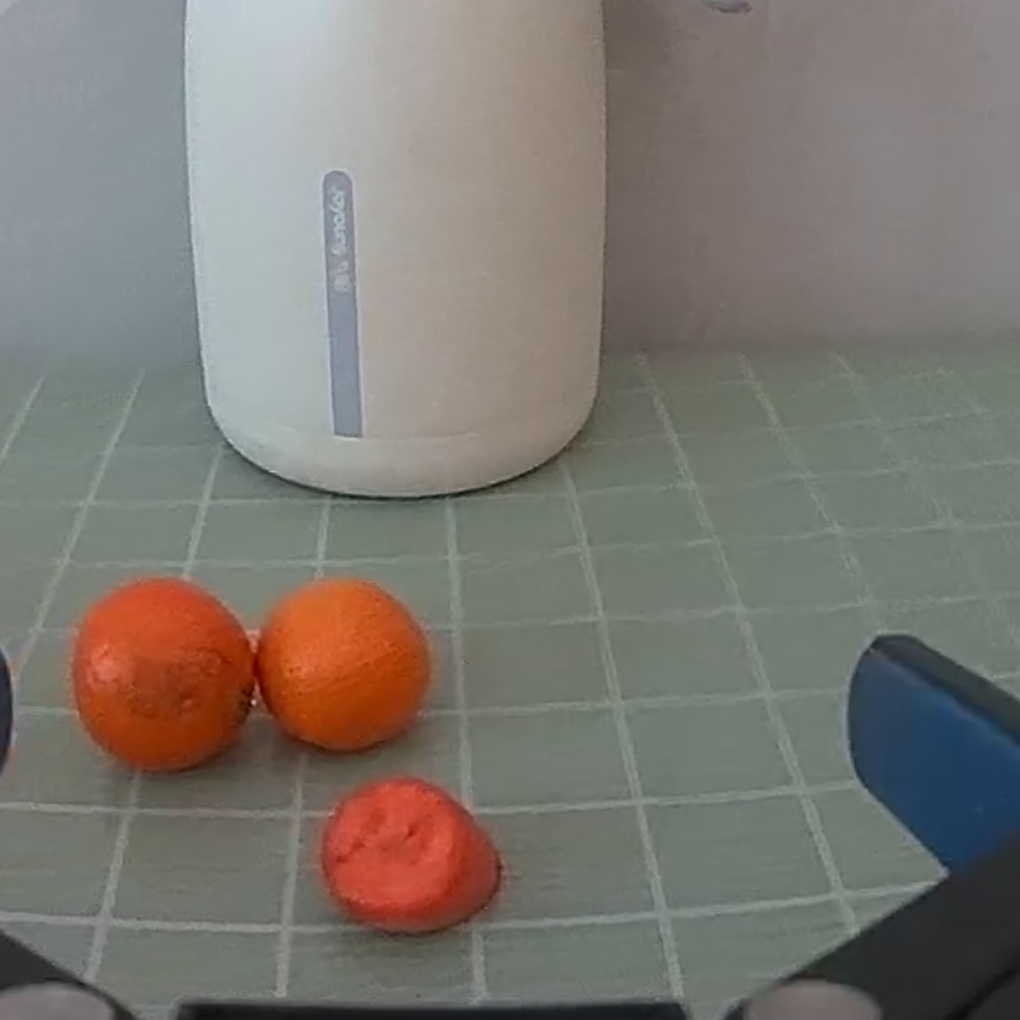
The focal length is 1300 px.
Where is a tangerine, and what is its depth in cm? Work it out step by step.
Position in the image: (159, 663)
Endpoints: (72, 673), (253, 673)
Apparent span = 253 - 72 = 181 px
True span ~ 3.8 cm
Distance from the camera = focal length * true span / apparent span = 1300 * 3.8 / 181 = 27.3 cm
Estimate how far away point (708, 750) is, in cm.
27.8
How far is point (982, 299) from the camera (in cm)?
49.3
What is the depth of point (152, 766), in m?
0.264
